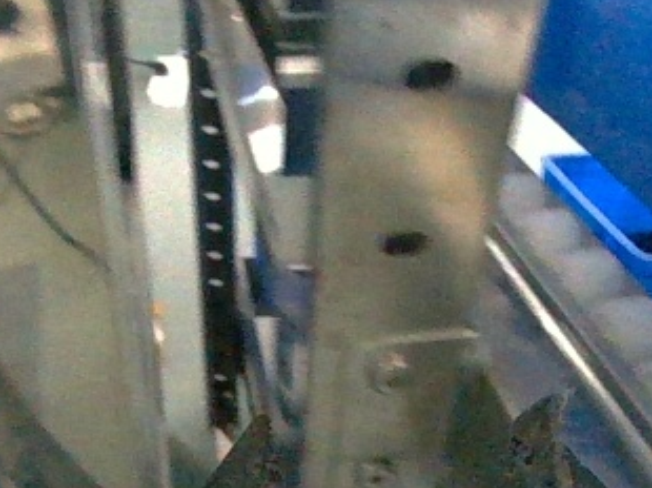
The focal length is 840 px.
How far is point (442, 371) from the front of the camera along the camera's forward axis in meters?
0.248

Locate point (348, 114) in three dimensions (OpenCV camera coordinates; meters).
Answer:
(0.005, -0.029, 0.188)

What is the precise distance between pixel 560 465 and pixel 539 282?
244 mm

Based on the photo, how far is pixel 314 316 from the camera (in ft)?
0.740

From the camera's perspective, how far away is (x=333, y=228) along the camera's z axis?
208mm

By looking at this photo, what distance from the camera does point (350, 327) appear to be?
230 millimetres

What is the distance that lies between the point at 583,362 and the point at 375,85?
149 mm

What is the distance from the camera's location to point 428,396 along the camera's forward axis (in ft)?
0.832

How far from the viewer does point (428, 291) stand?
0.228 metres

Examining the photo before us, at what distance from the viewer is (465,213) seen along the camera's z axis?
0.212m

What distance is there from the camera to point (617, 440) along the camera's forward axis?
0.272 meters

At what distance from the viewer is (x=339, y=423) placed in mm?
255

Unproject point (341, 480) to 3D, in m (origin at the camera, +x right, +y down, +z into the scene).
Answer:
(0.005, 0.077, 0.272)

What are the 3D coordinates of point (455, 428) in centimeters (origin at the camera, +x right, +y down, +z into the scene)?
(4.4, 6.3, 28.7)
